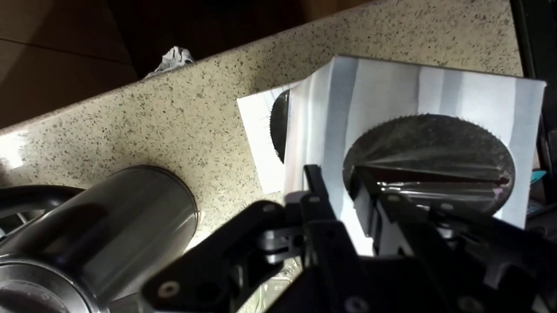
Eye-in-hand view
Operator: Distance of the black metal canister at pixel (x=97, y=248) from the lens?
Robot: 0.282m
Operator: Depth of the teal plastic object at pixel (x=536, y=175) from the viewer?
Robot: 0.472m
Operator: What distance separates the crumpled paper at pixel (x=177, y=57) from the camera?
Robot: 0.541m
